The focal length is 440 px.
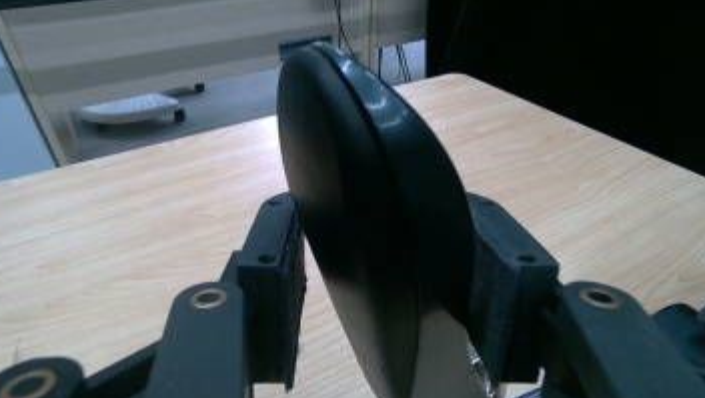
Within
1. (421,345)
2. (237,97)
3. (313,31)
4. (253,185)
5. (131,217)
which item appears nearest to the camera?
(421,345)

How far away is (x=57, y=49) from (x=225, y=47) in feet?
1.64

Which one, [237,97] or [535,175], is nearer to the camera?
[535,175]

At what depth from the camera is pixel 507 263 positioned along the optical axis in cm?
7.6

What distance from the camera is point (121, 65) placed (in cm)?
132.5

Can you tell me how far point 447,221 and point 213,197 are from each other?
412 millimetres

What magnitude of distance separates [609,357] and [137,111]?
6.637ft

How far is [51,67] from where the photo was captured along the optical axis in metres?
1.22

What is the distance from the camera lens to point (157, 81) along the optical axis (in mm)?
1418

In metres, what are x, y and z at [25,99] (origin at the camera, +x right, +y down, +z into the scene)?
(-0.941, -0.288, 1.197)

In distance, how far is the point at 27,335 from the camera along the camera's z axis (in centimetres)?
30.9

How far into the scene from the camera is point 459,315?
80 mm

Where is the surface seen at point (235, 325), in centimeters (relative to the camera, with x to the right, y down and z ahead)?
(-1.7, 1.8, 6.2)

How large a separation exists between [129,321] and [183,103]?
1941mm

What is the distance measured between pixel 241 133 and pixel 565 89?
3.951 ft

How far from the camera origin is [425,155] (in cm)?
7.1

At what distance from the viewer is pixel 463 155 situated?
52.4cm

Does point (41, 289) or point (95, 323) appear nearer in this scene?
point (95, 323)

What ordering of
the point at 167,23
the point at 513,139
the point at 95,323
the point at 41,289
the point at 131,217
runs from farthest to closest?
the point at 167,23
the point at 513,139
the point at 131,217
the point at 41,289
the point at 95,323

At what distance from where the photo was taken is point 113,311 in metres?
0.33

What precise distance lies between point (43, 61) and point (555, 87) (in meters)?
1.57

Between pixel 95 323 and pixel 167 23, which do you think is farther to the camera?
pixel 167 23

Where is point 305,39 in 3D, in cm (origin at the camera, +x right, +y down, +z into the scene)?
(-17.3, -58.6, 158.6)
